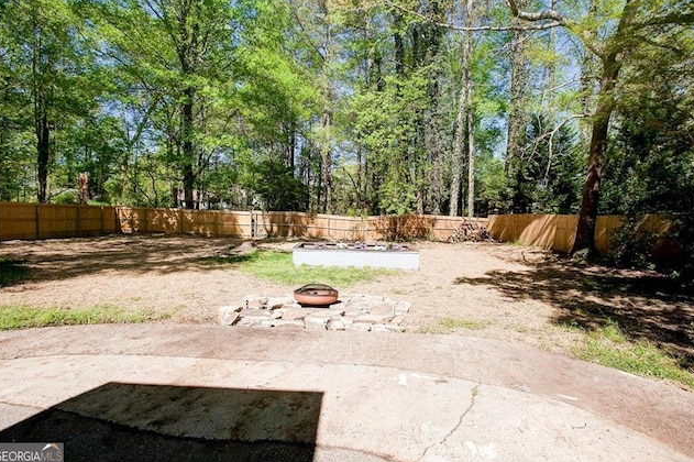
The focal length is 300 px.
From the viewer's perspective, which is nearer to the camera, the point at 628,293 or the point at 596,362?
the point at 596,362

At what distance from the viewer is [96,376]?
2.51m

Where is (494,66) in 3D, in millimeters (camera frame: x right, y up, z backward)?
(8381, 9345, -17007)

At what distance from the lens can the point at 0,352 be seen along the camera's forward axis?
9.62 feet

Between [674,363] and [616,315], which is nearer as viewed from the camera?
[674,363]

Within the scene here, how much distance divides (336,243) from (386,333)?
5.56 m

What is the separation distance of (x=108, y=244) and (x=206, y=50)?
990cm

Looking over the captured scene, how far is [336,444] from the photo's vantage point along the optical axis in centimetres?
178

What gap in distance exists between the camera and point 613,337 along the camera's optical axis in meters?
3.68

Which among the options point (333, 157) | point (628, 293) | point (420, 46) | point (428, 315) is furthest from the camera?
point (333, 157)

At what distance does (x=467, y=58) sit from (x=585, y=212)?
957cm

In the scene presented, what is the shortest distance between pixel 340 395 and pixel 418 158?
609 inches

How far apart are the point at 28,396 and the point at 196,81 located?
45.5 ft

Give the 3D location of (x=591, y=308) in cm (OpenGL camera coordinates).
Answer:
(400, -127, -490)

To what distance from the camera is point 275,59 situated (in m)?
14.1

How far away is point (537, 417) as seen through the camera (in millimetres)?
2088

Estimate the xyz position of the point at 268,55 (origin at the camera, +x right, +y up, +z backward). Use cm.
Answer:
(-365, 818, -1390)

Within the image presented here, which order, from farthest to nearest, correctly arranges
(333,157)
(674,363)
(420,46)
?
1. (333,157)
2. (420,46)
3. (674,363)

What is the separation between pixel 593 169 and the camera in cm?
860

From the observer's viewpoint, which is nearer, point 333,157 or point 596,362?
point 596,362

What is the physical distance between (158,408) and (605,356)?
14.0 feet

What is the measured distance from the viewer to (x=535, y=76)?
57.4ft

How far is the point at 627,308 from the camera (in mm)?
4876
